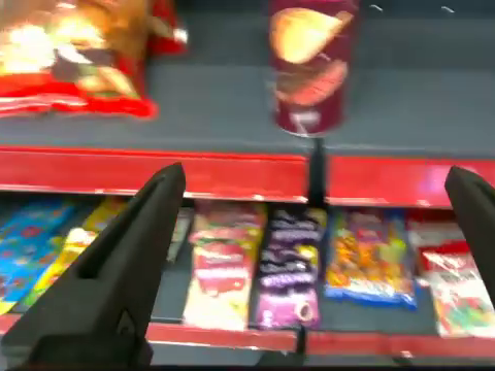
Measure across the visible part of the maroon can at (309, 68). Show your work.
True size ~ 5.6 cm
Edge pixels: (274, 68), (348, 68)
Size in the image = 348 - 274 = 74 px
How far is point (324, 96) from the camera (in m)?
0.266
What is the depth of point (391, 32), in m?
0.443
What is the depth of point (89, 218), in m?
0.732
